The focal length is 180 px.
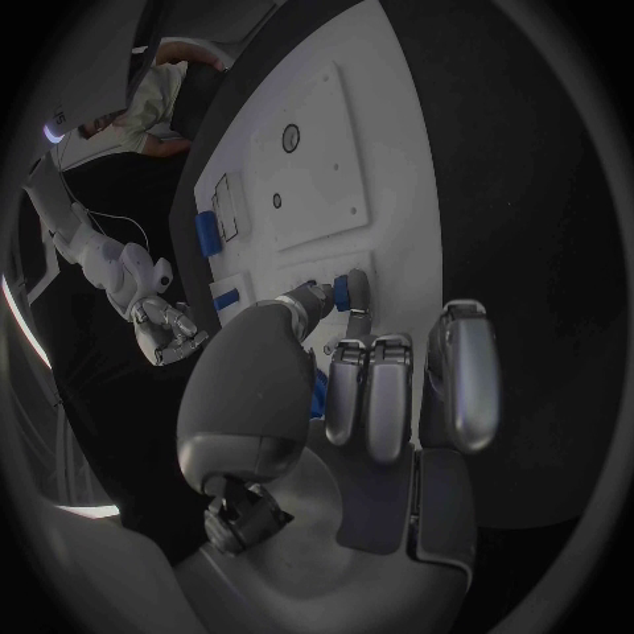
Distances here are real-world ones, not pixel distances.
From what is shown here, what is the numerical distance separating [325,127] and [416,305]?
13.2cm

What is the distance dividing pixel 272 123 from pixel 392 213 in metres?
0.136

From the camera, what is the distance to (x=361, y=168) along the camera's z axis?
112 millimetres

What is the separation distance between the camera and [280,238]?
0.573 feet

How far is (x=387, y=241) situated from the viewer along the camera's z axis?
12.4cm

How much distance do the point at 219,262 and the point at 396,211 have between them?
29.2cm

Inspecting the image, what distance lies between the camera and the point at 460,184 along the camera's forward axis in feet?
0.275

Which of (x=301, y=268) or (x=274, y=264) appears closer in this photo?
(x=301, y=268)

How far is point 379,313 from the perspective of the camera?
14.6cm

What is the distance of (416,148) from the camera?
8.9cm

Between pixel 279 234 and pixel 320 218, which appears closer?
pixel 320 218

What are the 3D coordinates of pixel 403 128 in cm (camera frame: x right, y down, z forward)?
(5.7, -10.3, 8.9)

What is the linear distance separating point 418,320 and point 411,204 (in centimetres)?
6.9

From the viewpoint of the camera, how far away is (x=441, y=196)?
0.307 feet

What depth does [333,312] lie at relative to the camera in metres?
0.165

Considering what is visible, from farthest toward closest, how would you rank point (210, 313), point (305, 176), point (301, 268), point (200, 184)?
point (210, 313)
point (200, 184)
point (301, 268)
point (305, 176)

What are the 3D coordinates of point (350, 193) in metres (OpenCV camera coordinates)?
(0.023, -0.073, 0.120)

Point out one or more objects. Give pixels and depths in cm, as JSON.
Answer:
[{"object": "small blue peg", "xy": [346, 292], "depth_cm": 13.1}, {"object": "board", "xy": [332, 147], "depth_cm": 11.4}]
